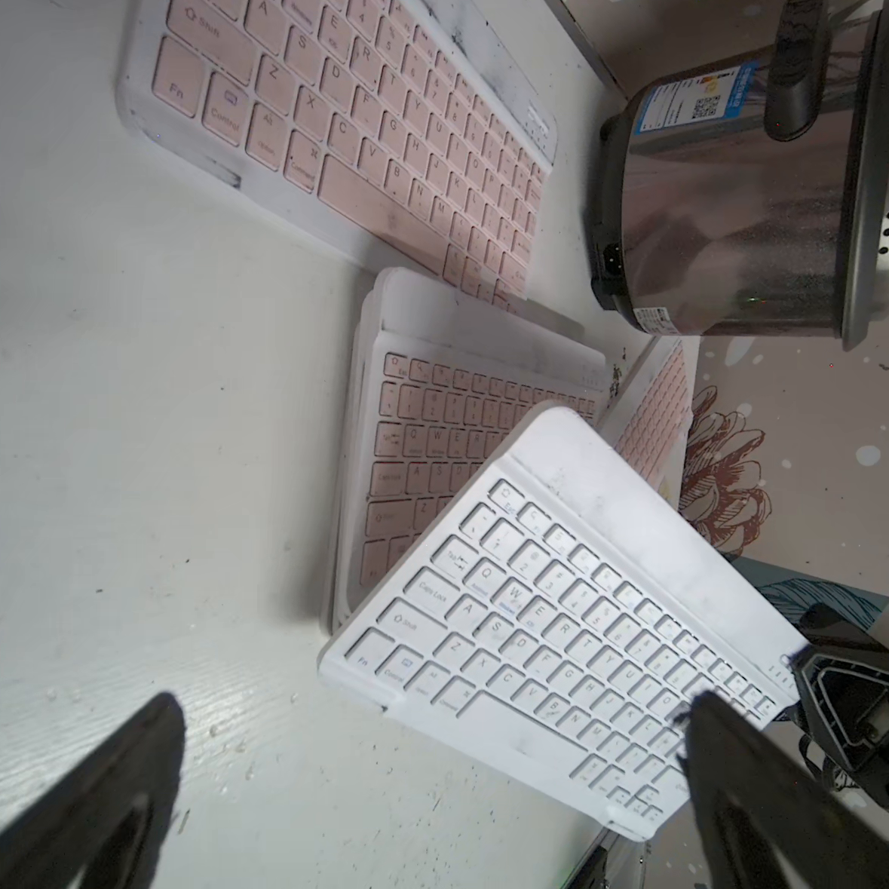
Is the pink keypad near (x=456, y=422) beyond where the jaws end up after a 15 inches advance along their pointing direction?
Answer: no
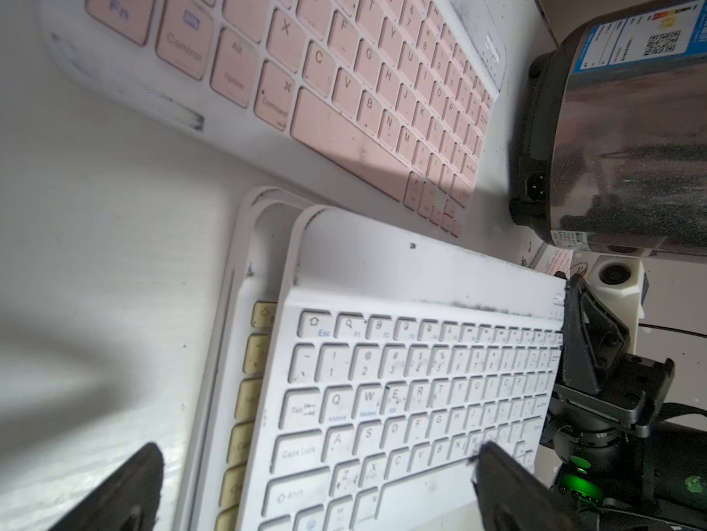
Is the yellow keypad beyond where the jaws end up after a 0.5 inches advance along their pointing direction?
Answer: yes
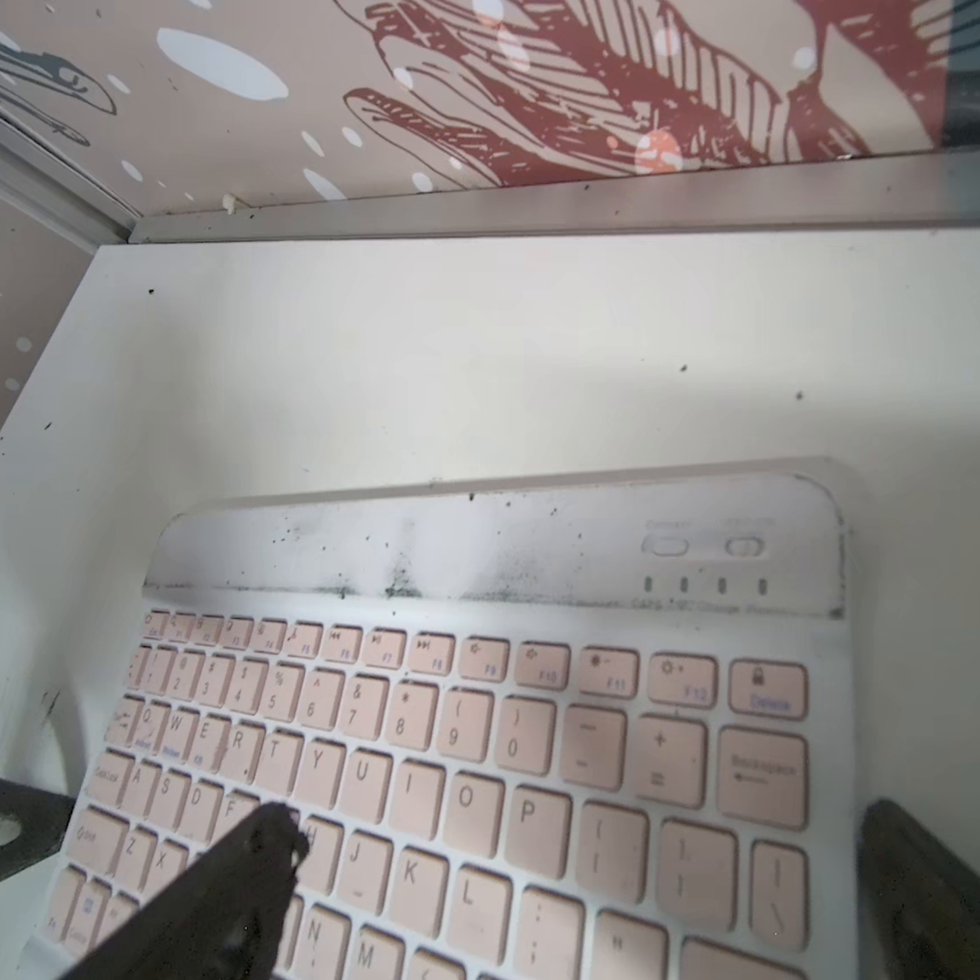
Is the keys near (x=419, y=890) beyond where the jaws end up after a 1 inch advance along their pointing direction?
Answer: no
